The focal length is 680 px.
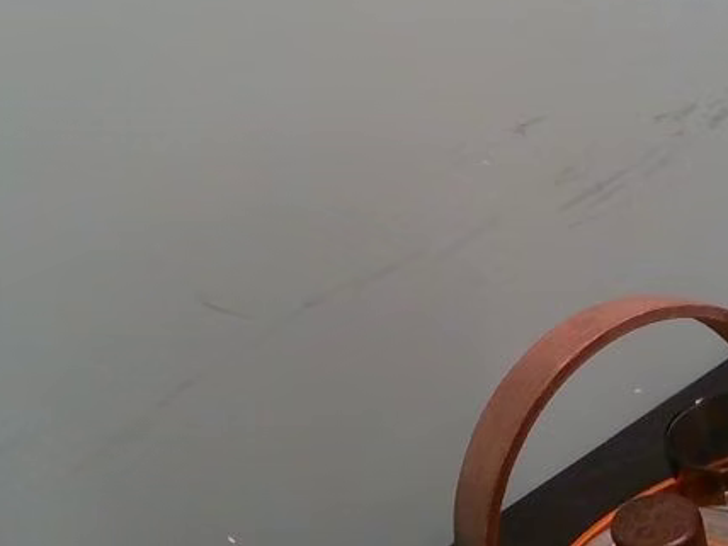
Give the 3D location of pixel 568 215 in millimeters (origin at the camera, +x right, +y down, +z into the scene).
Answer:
(128, -36, 411)

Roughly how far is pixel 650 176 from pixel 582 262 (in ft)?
0.238

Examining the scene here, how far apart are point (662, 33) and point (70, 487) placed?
1.425 ft

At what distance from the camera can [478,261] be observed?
402 millimetres

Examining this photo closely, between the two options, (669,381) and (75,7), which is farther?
(669,381)

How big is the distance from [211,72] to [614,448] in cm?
32.7

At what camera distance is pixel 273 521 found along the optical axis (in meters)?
0.403

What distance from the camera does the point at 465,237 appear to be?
1.305ft

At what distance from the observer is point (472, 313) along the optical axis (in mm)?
406

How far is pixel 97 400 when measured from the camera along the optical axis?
0.371m

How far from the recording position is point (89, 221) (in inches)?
14.00

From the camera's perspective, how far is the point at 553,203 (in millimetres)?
408

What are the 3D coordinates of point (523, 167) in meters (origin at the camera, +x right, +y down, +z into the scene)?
(0.096, -0.063, 0.399)

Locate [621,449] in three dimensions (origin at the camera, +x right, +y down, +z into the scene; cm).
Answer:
(16.4, 11.3, 41.5)

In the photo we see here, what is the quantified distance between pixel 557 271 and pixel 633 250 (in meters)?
0.057

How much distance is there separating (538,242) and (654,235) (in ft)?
0.279

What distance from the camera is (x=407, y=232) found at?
0.390m

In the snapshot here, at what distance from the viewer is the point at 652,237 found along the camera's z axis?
42.8 centimetres

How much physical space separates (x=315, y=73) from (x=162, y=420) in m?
0.206
